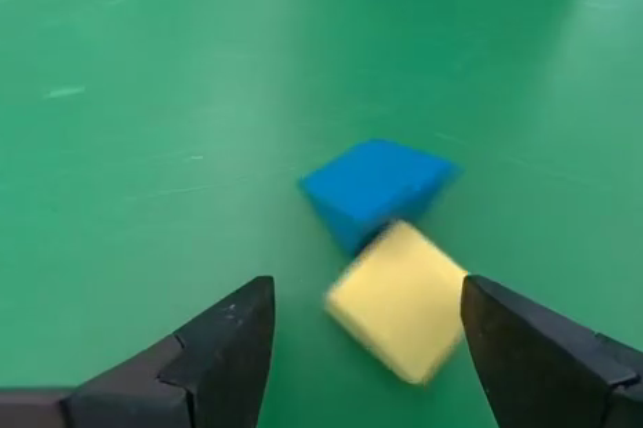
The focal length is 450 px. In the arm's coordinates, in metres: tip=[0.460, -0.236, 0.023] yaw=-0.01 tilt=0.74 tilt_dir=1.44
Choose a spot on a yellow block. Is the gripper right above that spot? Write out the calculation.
Yellow block: at (399, 301)
Going straight down, the gripper lands at: (367, 304)
Offset right in the image ≈ 0.008 m
Offset up in the image ≈ 0.001 m
Image right, in the arm's axes = (cos(yaw), sin(yaw)) = (cos(-0.01), sin(-0.01)) = (1.000, -0.010)
Image up, in the arm's axes = (-sin(yaw), cos(yaw)) = (0.010, 1.000)
Move = offset right * image right + offset up * image up = 0.008 * (1.000, -0.010) + 0.001 * (0.010, 1.000) = (0.008, 0.001) m
Target = tip + move = (0.460, -0.236) + (0.008, 0.001) = (0.468, -0.235) m
Length of the move = sqrt(0.008^2 + 0.001^2) = 0.008 m
Lined up (within 0.02 m)? 0.008 < 0.02, so yes
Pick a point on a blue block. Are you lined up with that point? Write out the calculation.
Blue block: at (373, 189)
Going straight down, the gripper lands at: (367, 304)
Offset right in the image ≈ 0.002 m
Offset up in the image ≈ 0.031 m
Image right, in the arm's axes = (cos(yaw), sin(yaw)) = (cos(-0.01), sin(-0.01)) = (1.000, -0.010)
Image up, in the arm's axes = (-sin(yaw), cos(yaw)) = (0.010, 1.000)
Move = offset right * image right + offset up * image up = 0.002 * (1.000, -0.010) + 0.031 * (0.010, 1.000) = (0.002, 0.031) m
Target = tip + move = (0.460, -0.236) + (0.002, 0.031) = (0.462, -0.205) m
Length of the move = sqrt(0.002^2 + 0.031^2) = 0.031 m
Lined up (within 0.02 m)? 0.031 >= 0.02, so no
